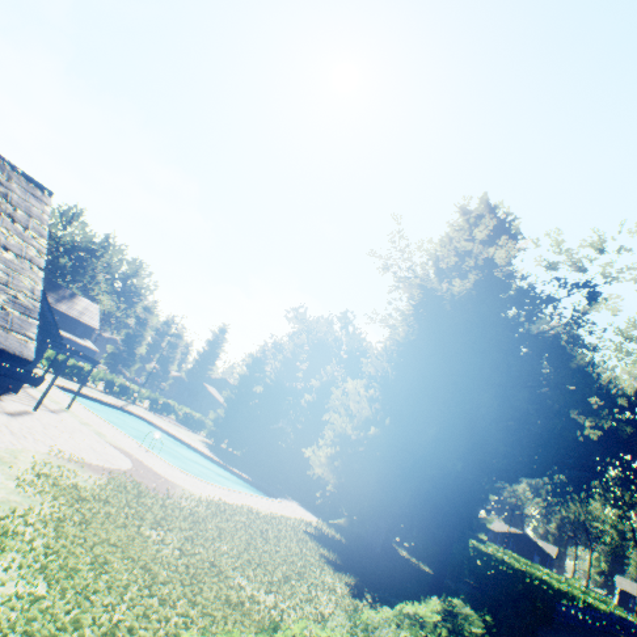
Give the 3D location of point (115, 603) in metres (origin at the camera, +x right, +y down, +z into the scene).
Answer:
(-3.62, 5.07, 7.80)

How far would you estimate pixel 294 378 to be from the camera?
4508cm

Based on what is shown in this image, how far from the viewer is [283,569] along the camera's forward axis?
47.2 ft

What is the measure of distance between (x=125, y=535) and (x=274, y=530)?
9.74 meters

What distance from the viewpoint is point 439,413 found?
83.9ft

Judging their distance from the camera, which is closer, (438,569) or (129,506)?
(129,506)

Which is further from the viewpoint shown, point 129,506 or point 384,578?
point 384,578

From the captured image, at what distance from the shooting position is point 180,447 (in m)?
36.6

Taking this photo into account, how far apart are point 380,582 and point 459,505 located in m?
6.43

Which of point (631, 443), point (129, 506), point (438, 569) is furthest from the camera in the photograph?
point (631, 443)

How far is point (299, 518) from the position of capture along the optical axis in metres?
25.3

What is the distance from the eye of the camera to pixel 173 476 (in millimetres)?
20669

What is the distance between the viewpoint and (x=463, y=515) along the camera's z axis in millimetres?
25885

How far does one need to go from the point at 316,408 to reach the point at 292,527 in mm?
18957

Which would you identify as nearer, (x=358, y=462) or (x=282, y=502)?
(x=358, y=462)

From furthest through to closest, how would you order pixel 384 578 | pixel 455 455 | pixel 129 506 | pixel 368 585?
pixel 455 455, pixel 384 578, pixel 368 585, pixel 129 506

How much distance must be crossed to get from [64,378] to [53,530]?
37124 millimetres

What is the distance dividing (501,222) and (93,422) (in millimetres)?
28466

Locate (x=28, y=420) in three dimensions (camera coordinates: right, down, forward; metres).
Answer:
(-12.48, 4.33, 18.17)

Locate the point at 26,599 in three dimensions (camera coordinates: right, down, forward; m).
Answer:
(-4.60, 4.42, 6.86)

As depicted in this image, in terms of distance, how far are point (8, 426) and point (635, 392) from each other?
47.7 metres

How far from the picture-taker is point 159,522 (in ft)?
43.2

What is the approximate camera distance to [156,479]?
18.6 m
